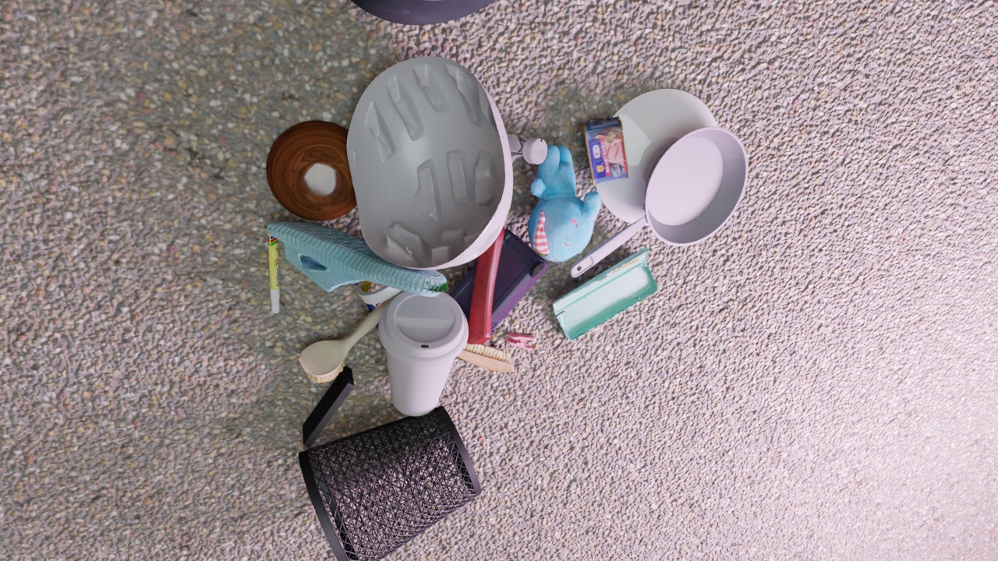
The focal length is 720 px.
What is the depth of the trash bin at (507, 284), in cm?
113.4
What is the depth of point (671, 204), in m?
1.120
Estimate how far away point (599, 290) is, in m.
1.202
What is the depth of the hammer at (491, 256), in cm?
106.7
